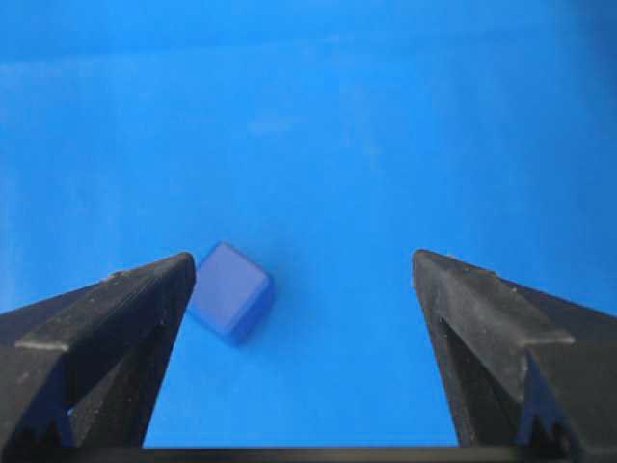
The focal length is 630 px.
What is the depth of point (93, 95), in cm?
41.8
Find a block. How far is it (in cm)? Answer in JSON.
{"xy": [232, 296], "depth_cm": 33.7}
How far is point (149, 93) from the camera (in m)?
0.420
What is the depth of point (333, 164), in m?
0.406
